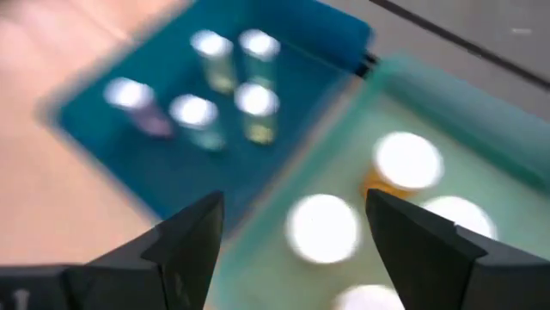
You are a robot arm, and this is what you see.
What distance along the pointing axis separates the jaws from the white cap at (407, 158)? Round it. 9 cm
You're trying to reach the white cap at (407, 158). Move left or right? right
